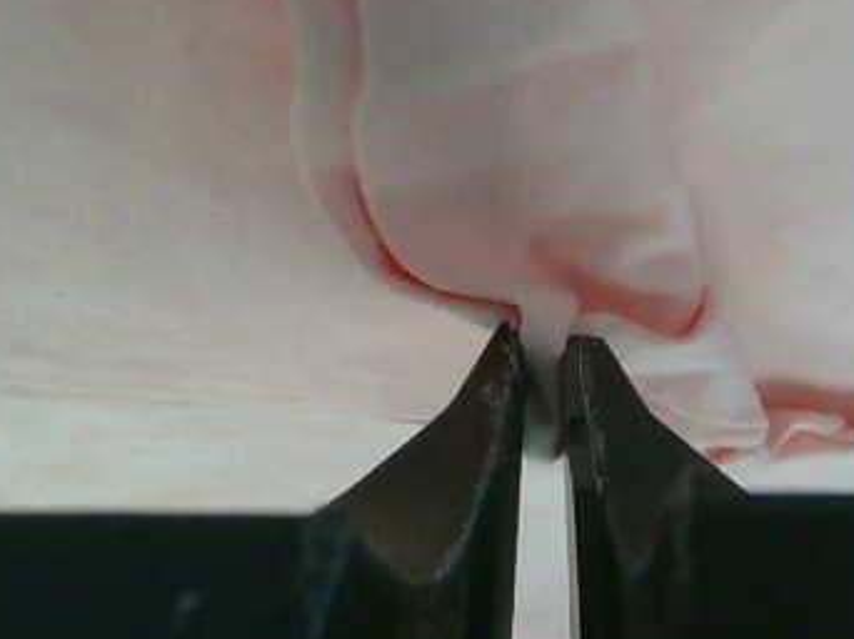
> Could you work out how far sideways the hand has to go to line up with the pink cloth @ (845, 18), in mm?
right: 46
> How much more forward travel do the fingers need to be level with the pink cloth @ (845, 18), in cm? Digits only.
3.9
